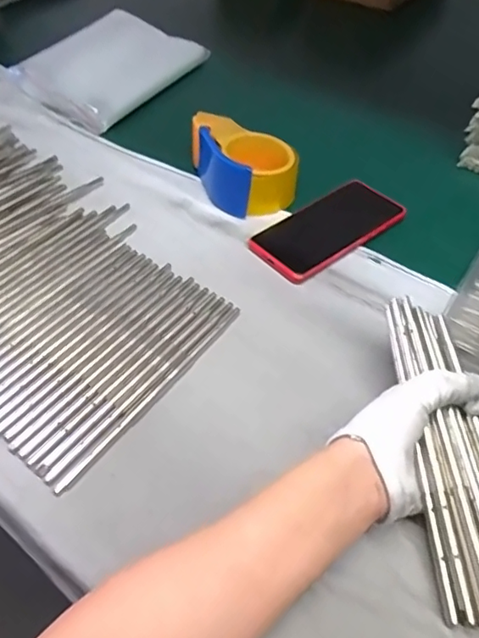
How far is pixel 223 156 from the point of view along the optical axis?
0.58 metres

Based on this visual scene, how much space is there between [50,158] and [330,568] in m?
0.54

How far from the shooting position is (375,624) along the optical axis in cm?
34.2

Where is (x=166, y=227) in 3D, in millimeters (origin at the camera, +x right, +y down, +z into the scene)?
(-78, -98, 585)

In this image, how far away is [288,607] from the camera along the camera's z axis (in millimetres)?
339

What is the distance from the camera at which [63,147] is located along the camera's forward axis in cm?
66.7

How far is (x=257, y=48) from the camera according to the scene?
112.8 cm

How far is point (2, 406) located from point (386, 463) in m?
0.29

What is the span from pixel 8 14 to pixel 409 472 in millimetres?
982

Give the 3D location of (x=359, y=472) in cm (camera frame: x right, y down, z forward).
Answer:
(7.4, 9.4, 34.8)

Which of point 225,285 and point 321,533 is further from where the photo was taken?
point 225,285

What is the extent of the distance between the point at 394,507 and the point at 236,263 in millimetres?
278

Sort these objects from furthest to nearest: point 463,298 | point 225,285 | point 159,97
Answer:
point 159,97 > point 225,285 > point 463,298

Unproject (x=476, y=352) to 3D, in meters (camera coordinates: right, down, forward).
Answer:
(0.193, 0.027, 0.457)

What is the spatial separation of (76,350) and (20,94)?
465 millimetres

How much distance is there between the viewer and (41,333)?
0.48 metres

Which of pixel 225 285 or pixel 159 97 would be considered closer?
pixel 225 285

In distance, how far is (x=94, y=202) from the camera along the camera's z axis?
607mm

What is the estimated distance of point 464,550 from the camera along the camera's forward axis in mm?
352

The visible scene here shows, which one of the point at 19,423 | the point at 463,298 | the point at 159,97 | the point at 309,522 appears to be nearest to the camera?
the point at 309,522

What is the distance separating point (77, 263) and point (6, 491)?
0.755ft

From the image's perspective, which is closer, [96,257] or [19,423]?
[19,423]

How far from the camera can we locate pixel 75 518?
39.3cm
